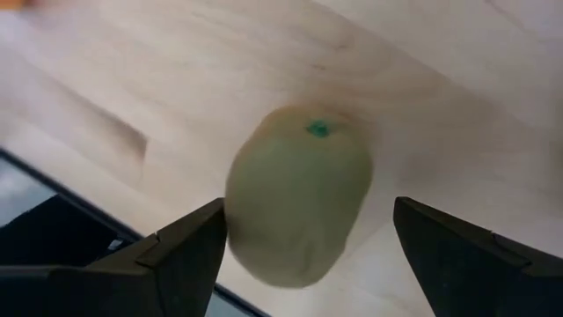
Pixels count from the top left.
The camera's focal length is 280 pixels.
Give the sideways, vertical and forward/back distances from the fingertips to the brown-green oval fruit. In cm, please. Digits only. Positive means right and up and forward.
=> -0.6, +2.2, -2.1
